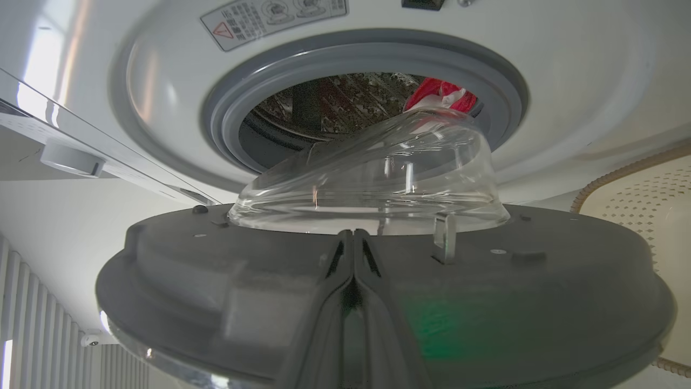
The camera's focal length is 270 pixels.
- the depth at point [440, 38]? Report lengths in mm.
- roughly 151 millimeters
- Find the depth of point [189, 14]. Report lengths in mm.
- roughly 130 millimeters
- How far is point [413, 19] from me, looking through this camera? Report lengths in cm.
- roughly 13.9 centimeters
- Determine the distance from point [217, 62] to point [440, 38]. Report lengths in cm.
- roughly 13.5 centimeters
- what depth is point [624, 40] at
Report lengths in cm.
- roughly 14.9 centimeters
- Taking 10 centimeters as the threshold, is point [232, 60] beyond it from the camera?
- yes
